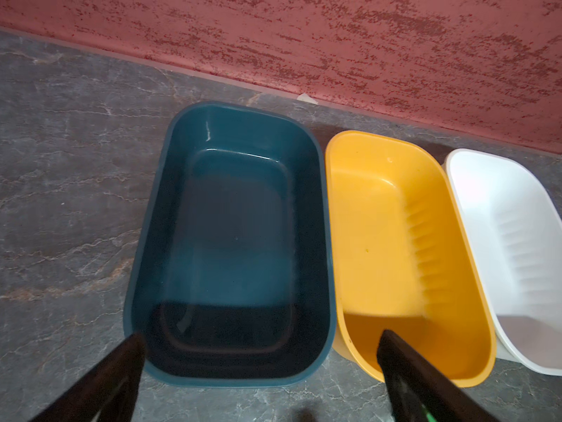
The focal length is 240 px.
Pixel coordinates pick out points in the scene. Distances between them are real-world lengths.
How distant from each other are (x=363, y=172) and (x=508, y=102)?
1.058ft

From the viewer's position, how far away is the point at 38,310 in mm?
193

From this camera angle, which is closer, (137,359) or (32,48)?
(137,359)

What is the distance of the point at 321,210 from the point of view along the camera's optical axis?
241 millimetres

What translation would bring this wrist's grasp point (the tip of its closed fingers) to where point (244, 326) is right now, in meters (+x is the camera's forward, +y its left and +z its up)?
(0.142, 0.029, -0.057)

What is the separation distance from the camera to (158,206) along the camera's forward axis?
204 millimetres

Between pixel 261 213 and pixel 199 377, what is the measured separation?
6.55 inches

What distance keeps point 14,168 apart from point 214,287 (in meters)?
0.243

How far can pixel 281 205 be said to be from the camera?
0.298m

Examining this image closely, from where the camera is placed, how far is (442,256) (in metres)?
0.296

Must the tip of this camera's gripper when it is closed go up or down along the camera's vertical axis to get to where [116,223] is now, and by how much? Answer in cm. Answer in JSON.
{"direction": "up", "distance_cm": 3.7}

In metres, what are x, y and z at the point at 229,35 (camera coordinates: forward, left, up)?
(0.332, 0.075, 0.234)

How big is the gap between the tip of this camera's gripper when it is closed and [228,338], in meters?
0.155

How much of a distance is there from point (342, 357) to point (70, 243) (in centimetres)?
29.9

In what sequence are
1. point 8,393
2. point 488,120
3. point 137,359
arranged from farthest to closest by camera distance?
point 488,120
point 8,393
point 137,359

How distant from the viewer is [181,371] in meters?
0.168

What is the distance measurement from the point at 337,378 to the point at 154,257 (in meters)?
0.213

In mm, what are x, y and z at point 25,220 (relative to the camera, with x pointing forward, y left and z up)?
(214, 253, -9)

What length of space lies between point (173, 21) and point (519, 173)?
0.527 m

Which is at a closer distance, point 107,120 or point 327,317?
point 327,317

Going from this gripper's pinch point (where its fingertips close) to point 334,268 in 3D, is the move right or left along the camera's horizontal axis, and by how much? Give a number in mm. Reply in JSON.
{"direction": "right", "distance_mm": 56}

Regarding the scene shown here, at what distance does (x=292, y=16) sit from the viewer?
0.313m

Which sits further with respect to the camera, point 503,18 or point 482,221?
point 482,221

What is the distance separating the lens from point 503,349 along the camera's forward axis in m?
0.251

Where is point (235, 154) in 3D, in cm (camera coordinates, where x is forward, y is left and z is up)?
(30.4, 6.1, 6.9)

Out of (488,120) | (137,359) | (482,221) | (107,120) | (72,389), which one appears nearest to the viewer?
(72,389)

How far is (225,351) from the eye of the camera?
222 mm
